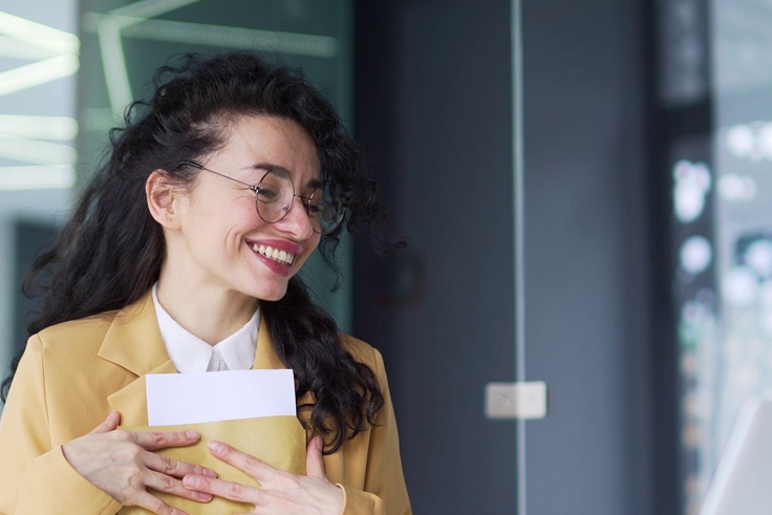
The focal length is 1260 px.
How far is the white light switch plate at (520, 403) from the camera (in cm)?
327.0
